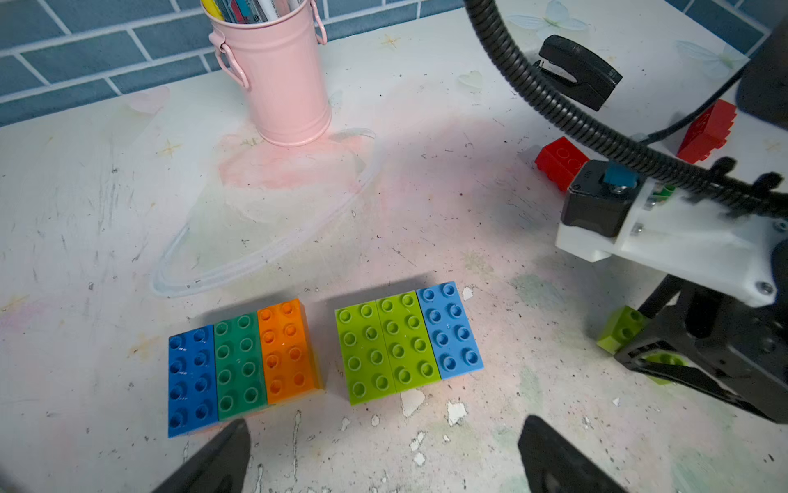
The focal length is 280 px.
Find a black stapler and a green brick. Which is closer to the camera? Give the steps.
Black stapler: at (592, 86), depth ≈ 33.3 cm
Green brick: at (236, 334), depth ≈ 20.3 cm
Compare the depths: 20.3 < 33.3
Answer: green brick
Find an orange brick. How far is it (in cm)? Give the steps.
Pixel: (288, 355)
Endpoints: (262, 355), (310, 346)
Size in pixels = sqrt((310 - 262)^2 + (355 - 346)^2) = 49 px
Real size ≈ 3.4 cm
Distance from the camera = focal length * real size / size in pixels = 280 * 3.4 / 49 = 19.4 cm
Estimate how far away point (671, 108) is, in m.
0.351
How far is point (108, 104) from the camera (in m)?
0.359
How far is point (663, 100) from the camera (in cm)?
35.6
